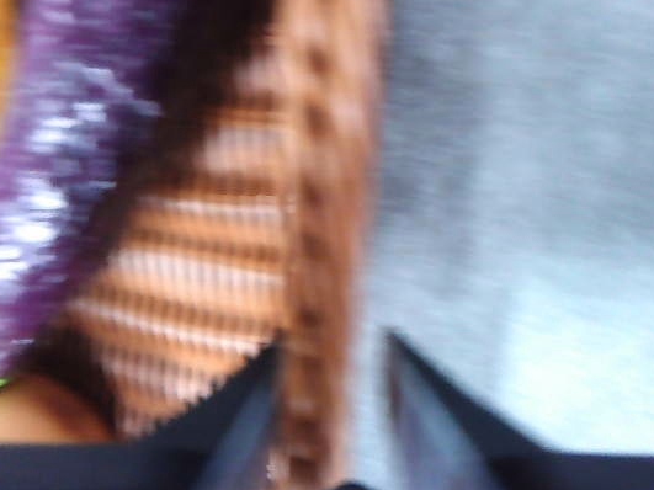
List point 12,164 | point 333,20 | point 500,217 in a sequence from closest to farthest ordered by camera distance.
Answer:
1. point 333,20
2. point 12,164
3. point 500,217

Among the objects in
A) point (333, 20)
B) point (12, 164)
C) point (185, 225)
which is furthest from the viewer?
point (185, 225)

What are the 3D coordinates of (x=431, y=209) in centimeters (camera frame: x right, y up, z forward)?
(2.8, 0.9, 14.8)

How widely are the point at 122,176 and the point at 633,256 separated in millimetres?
121

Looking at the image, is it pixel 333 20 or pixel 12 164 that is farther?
pixel 12 164

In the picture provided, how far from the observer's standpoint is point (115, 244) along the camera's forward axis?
0.149m

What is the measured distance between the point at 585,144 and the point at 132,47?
102 millimetres

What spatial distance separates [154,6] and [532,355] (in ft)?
0.404

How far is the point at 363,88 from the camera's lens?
9.0 centimetres

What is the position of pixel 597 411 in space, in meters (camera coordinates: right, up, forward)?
(0.072, -0.044, 0.146)

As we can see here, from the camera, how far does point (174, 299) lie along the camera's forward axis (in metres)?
0.174

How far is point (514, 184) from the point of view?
0.138 m

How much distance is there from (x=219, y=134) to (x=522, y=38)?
79 mm

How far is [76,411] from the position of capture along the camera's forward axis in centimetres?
19.2

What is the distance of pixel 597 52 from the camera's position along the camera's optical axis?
12.3cm

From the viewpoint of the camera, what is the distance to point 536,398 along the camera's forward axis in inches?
5.98

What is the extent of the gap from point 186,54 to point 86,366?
129 mm

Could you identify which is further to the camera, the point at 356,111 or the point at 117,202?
the point at 117,202

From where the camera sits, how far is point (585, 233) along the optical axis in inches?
5.32

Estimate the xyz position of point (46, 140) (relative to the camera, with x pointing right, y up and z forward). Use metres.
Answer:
(-0.058, 0.022, 0.117)

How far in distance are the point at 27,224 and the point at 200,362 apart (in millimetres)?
71

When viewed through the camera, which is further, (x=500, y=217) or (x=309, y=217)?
(x=500, y=217)

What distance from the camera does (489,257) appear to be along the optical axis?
0.146m
